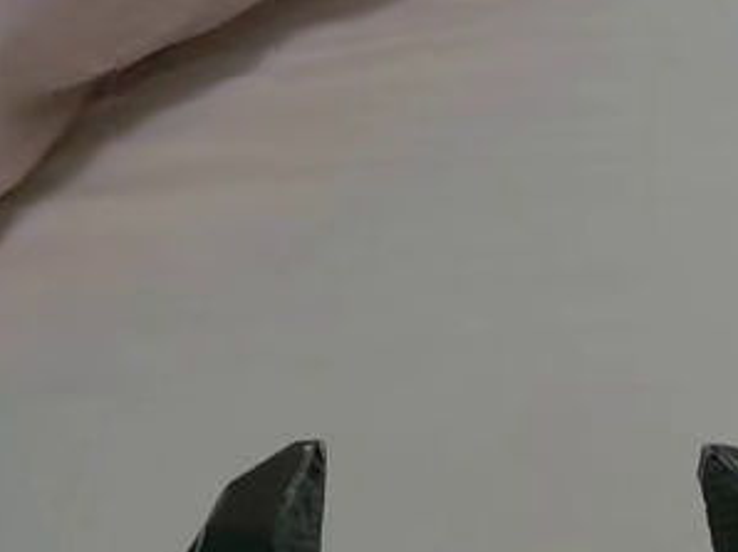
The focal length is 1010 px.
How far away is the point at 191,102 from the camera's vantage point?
0.304 metres

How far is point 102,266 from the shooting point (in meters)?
0.255

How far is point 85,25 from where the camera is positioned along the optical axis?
242mm

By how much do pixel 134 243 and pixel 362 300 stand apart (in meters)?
0.062

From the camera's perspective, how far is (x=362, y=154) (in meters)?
0.282

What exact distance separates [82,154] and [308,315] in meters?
0.094

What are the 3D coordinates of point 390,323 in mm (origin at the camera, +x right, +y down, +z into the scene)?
(5, 11, 234)

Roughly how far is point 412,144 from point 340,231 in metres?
0.042

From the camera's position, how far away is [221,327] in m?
0.236

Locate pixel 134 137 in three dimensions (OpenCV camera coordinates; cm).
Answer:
(-6.5, -3.8, 29.3)

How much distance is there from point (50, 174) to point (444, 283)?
0.116 metres

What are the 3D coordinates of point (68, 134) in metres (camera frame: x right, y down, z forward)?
(-0.085, -0.039, 0.298)

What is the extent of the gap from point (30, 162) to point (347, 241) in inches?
3.41

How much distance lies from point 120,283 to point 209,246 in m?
0.023

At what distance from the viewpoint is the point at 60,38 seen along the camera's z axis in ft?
0.788

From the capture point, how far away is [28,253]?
10.32 inches

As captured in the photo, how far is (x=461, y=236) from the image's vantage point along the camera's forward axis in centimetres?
25.6

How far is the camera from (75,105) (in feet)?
0.937
